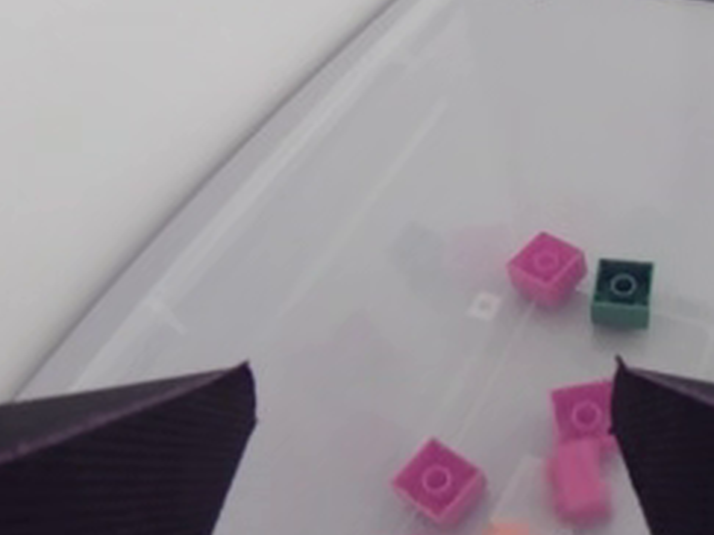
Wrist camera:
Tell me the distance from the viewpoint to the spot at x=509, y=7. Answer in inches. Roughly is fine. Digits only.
11

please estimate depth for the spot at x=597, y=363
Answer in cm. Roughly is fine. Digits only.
33

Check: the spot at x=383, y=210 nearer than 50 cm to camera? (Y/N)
Y

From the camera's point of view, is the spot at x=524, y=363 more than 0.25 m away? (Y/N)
Y

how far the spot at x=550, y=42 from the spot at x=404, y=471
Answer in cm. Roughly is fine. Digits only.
21

